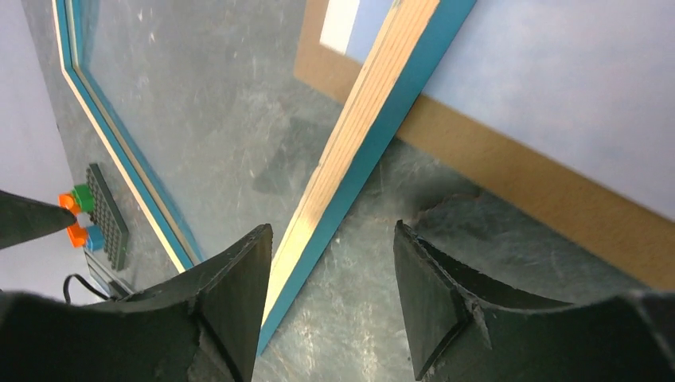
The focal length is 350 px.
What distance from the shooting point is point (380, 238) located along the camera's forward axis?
6.52 inches

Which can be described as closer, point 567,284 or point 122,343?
point 122,343

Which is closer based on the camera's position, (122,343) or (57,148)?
(122,343)

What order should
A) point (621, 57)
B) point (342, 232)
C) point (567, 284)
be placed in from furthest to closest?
1. point (342, 232)
2. point (567, 284)
3. point (621, 57)

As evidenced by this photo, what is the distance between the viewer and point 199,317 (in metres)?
0.07

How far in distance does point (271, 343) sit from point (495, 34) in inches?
9.99

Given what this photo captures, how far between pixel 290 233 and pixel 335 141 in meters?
0.06

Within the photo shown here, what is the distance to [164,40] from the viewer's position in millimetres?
268

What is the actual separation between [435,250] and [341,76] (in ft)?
0.28

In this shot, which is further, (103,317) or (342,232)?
(342,232)

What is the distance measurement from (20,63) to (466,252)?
2.816 feet

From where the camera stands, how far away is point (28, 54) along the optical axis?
25.39 inches

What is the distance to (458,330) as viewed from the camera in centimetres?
7.1

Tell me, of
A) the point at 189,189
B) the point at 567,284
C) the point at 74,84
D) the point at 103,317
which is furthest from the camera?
the point at 74,84

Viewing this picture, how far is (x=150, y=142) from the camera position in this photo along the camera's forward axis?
338 millimetres

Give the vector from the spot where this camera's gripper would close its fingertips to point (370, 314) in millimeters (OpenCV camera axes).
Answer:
(20, 49, 34)

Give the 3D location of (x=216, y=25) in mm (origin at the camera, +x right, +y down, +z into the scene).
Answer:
(-75, -105, 216)

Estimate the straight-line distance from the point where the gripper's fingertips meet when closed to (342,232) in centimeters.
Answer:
3.4

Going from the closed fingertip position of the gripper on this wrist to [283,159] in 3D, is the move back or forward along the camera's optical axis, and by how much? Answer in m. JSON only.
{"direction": "forward", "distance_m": 0.053}

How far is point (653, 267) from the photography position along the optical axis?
95 mm

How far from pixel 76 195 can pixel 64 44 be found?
0.22 meters

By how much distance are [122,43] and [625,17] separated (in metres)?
0.38

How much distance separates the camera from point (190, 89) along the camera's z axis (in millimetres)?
258

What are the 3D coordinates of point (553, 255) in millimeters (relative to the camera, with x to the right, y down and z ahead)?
(73, 21, 115)

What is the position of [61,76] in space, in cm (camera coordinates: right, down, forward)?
(-42.2, -17.9, 52.4)

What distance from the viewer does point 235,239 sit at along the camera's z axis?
0.27m

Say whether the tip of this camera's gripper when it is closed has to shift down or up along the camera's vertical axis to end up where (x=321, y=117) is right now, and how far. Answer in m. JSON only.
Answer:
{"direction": "up", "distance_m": 0.054}
